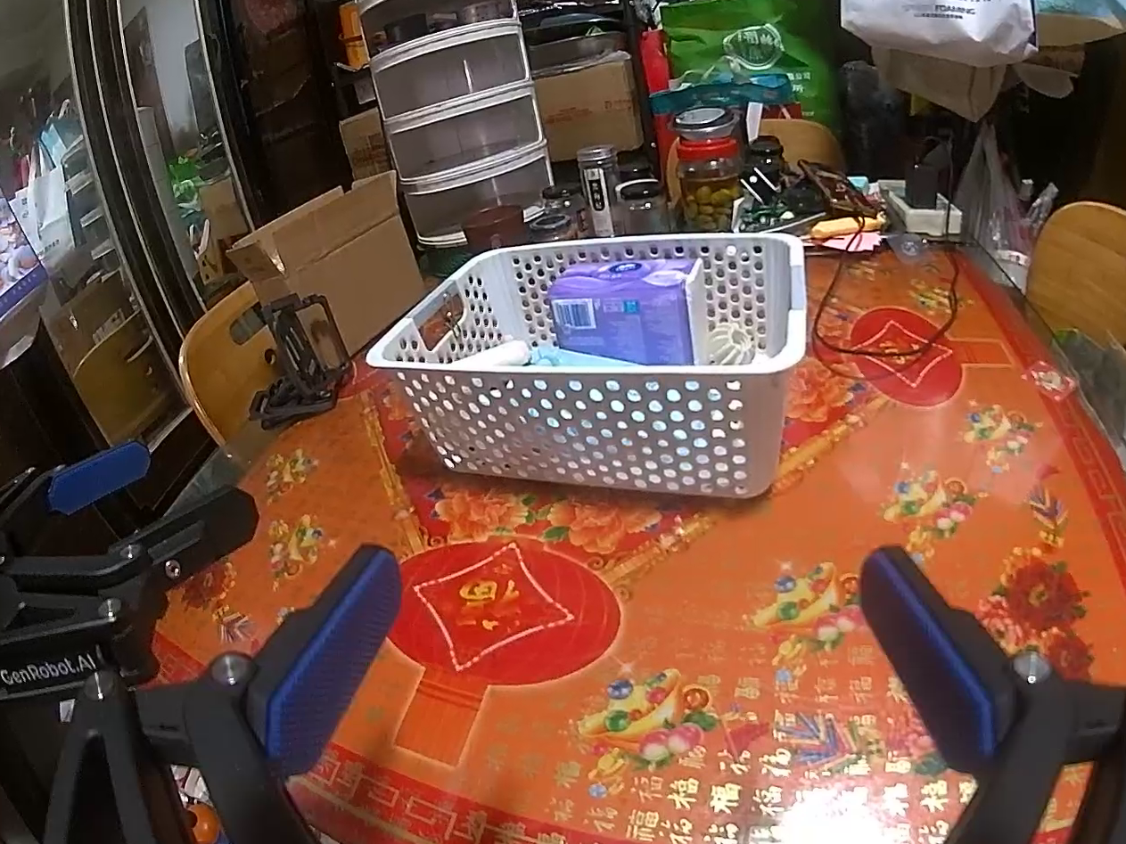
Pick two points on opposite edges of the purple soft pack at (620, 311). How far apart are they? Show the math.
Real size: about 11.4 cm
Opposite edges: (552, 311), (689, 311)
Size in the image = 689 - 552 = 137 px
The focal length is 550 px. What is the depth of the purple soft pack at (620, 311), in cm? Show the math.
Depth = focal length * real size / size in the image = 550 * 11.4 / 137 = 45.8 cm
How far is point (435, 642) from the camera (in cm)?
31.1
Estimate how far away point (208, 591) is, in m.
0.353
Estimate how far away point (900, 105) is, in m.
1.017
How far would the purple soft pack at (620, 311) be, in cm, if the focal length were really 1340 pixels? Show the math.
Depth = focal length * real size / size in the image = 1340 * 11.4 / 137 = 111.5 cm
